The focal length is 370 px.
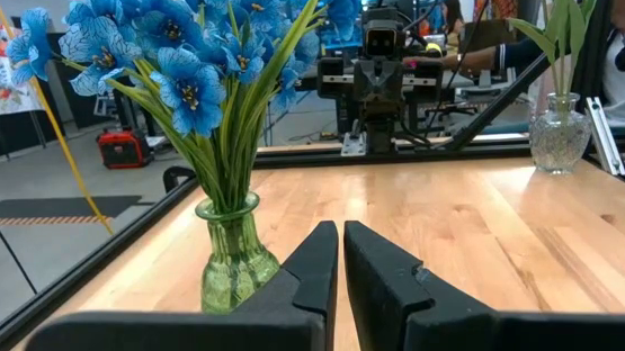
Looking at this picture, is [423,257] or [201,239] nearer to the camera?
[423,257]

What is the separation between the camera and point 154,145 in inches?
162.06

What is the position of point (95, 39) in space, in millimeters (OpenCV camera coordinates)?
(-97, -61, 161)

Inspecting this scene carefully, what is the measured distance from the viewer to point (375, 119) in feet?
2.487

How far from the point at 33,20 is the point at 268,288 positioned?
18.2 centimetres

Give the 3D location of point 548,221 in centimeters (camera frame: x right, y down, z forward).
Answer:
(30.7, 5.9, 47.4)

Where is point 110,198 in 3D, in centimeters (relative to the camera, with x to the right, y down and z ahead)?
(-168.0, 19.2, 299.2)

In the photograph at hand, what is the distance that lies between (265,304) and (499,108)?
0.779 metres

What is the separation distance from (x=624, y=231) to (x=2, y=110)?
617.5cm

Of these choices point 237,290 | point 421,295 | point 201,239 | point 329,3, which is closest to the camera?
point 421,295

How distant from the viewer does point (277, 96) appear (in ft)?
0.753

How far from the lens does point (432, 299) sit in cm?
6.2

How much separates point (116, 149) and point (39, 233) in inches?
58.62

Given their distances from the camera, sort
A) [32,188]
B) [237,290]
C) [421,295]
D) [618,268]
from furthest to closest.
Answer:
1. [32,188]
2. [618,268]
3. [237,290]
4. [421,295]

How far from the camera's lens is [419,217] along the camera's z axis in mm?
524

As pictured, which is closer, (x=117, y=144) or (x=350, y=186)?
(x=350, y=186)

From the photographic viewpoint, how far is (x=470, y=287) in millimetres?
368

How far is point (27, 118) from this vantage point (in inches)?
191.07

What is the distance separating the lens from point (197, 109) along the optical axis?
152 mm

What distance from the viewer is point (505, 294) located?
0.353 meters

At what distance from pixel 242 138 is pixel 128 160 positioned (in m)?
4.107

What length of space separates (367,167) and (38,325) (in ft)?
1.940

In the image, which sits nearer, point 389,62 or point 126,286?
point 126,286
